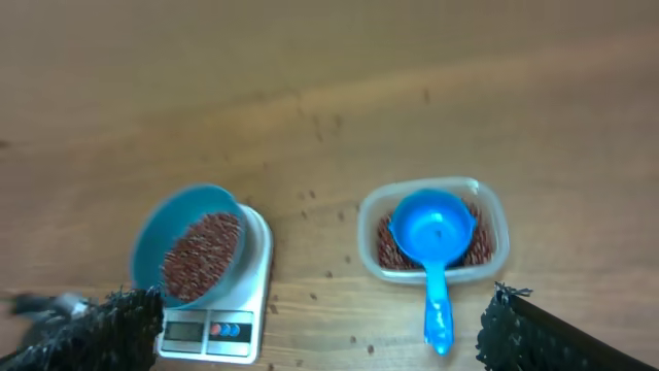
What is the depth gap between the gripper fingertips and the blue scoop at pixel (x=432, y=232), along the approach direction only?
28.0 cm.
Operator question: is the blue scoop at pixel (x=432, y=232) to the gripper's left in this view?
No.
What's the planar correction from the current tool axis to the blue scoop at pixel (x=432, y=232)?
Right 12.9 cm / down 15.5 cm.
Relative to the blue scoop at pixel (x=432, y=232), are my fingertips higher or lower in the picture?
Lower.
